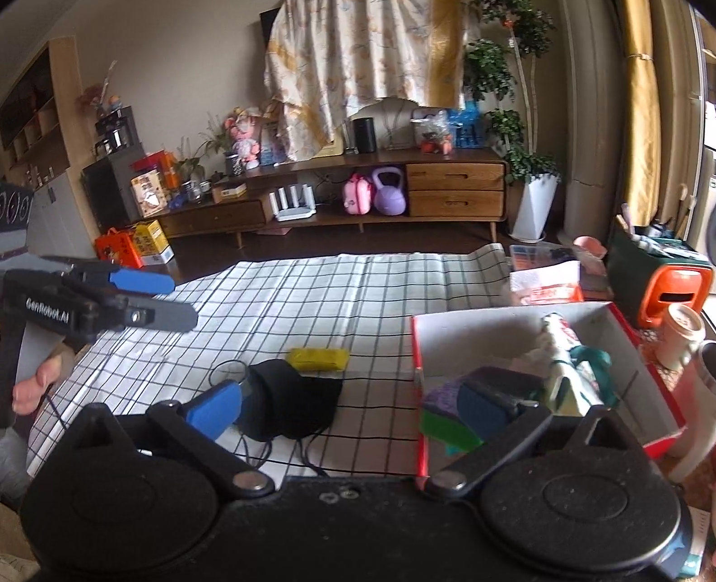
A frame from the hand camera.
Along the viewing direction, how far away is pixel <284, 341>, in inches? Roughly 20.6 inches
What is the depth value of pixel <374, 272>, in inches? Roughly 26.1 inches
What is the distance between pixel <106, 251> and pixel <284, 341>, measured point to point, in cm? Roughly 243.6 centimeters
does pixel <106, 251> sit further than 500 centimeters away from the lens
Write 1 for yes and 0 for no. 0
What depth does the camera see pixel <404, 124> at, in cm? Roughly 173.7 centimeters
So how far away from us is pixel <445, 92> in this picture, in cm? Roughly 147.1 centimeters
